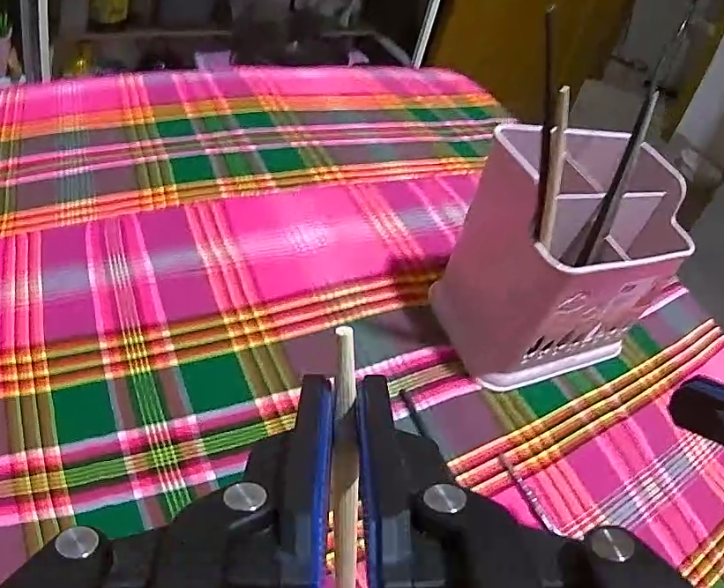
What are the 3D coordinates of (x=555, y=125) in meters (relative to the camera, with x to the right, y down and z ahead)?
(0.093, -0.079, 0.239)

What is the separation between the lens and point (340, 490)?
121mm

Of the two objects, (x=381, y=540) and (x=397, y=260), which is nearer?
(x=381, y=540)

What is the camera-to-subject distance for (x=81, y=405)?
0.27m

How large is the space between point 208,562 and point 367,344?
287 millimetres

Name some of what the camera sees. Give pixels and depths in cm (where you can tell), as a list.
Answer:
- pale wooden chopstick (347, 517)
- bench (3, 305): 29.6 cm

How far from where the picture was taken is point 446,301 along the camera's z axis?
1.262ft

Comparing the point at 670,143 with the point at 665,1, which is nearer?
the point at 670,143

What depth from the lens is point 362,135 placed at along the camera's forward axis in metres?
0.53

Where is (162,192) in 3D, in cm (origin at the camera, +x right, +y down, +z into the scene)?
(-15.8, -7.9, 40.4)

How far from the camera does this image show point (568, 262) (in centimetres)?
34.5

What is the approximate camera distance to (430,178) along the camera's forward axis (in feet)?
1.65

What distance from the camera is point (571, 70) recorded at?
6.340 feet

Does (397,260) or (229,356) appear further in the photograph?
(397,260)

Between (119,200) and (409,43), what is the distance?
1331 millimetres

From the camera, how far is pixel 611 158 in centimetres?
36.6

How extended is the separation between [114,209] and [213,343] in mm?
146

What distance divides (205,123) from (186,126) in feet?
0.07
